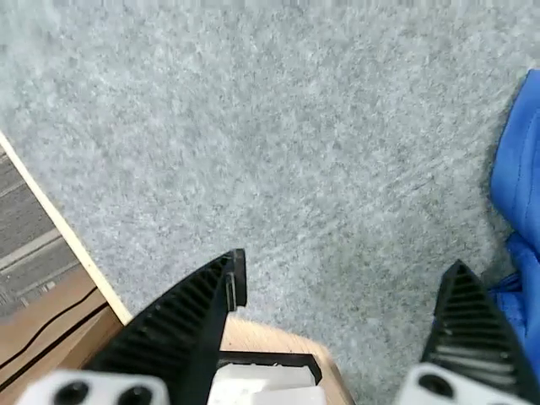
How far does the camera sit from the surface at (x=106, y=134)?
I'd estimate 0.202 metres.
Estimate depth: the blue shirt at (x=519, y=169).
Its depth is about 0.194 metres.
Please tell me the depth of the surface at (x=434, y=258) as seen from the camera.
I'd estimate 0.211 metres.
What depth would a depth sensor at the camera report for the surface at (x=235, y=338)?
Its depth is about 0.227 metres.
